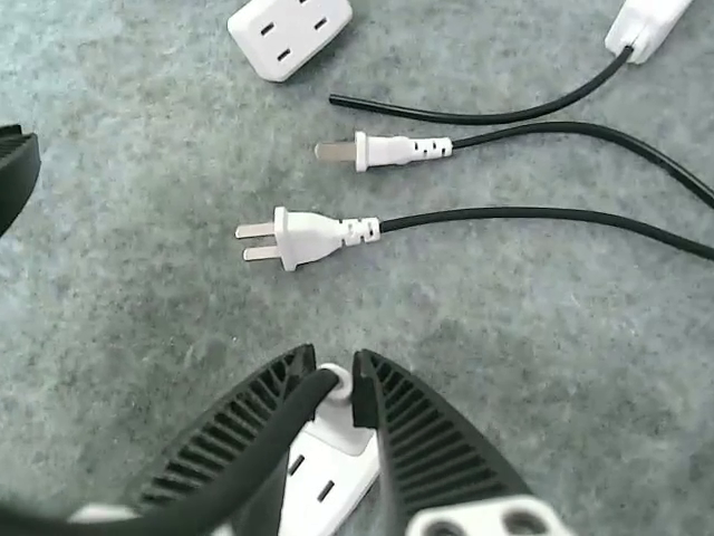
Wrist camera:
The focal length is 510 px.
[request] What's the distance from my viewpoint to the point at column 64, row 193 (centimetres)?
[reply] about 22.3 centimetres
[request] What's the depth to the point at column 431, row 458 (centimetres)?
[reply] about 8.9 centimetres
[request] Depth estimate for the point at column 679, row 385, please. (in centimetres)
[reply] about 16.4 centimetres
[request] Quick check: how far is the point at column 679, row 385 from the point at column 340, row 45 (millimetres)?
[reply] about 182 millimetres
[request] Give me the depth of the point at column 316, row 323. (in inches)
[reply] about 7.4 inches
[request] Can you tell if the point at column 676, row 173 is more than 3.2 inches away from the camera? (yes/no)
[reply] yes
